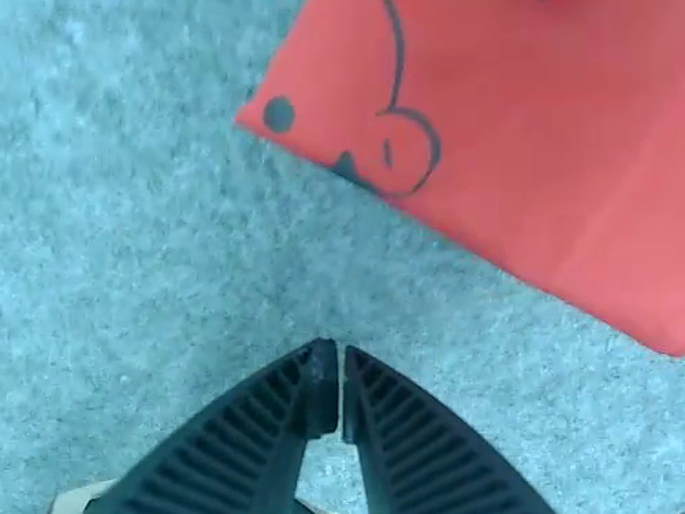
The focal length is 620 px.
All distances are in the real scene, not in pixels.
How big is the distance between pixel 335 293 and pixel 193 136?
80 mm

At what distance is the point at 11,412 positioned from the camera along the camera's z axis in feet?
0.847

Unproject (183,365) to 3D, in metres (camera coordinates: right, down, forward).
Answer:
(-0.064, 0.044, 0.253)

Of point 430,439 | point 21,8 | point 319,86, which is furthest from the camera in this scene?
point 21,8

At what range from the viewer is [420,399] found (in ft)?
0.367

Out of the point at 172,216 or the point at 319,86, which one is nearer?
the point at 319,86

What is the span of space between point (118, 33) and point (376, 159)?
0.111 meters

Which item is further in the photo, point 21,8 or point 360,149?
point 21,8

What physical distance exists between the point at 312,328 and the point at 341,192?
0.186 ft

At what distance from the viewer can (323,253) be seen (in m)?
0.242

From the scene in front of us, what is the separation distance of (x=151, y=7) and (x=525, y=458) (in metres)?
0.233

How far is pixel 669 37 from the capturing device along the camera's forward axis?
16.5cm

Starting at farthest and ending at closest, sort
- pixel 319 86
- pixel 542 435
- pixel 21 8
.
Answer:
pixel 542 435 → pixel 21 8 → pixel 319 86

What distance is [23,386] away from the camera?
0.255m

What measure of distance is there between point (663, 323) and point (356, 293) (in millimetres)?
111

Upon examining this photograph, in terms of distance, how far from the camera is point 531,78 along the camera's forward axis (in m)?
0.170

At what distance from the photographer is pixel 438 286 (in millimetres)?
247

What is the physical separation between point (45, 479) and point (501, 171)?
22.6 centimetres

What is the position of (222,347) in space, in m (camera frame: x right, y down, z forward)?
(-0.048, 0.037, 0.252)

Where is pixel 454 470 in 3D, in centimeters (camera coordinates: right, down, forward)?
(1.7, 3.3, 9.4)

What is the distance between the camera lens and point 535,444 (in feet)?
0.876

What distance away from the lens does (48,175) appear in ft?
0.763
